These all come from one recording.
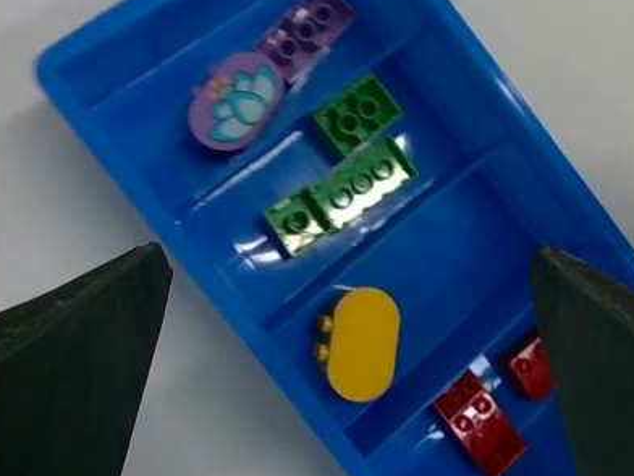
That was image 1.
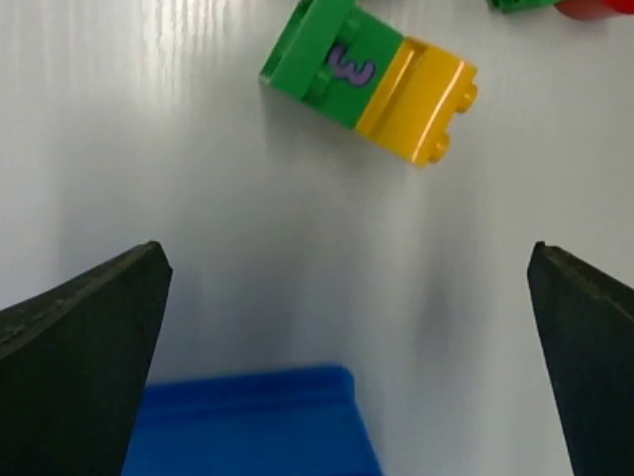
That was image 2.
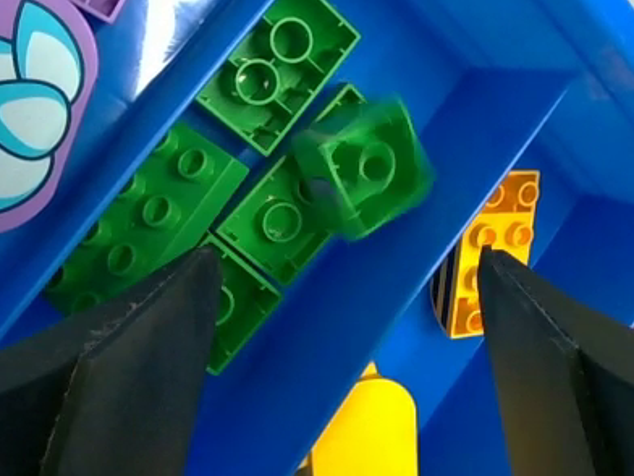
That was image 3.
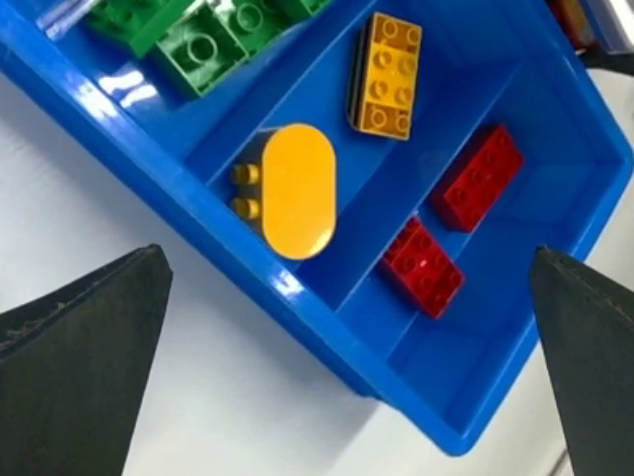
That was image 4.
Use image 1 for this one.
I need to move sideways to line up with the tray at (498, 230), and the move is four inches to the right.
